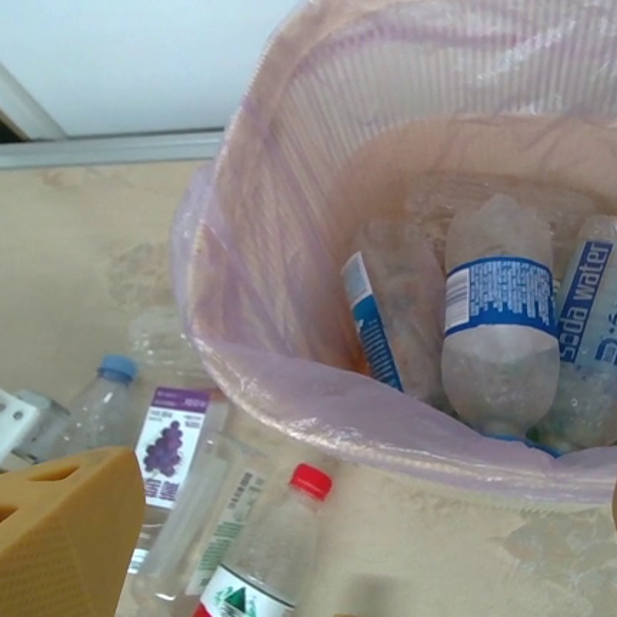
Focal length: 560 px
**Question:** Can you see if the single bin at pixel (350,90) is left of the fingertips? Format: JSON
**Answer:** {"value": true}

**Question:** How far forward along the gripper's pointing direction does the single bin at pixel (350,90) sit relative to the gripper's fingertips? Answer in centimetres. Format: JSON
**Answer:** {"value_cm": 26.8}

